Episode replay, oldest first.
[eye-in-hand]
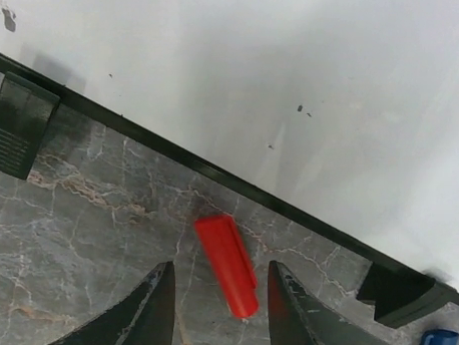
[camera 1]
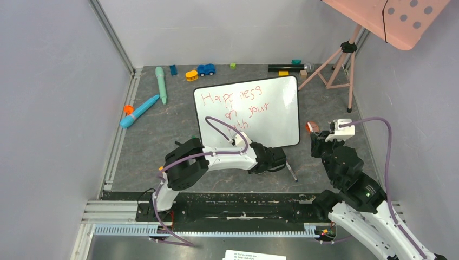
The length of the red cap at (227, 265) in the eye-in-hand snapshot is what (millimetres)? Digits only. 41
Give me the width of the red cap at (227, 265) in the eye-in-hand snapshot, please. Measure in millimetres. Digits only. 14
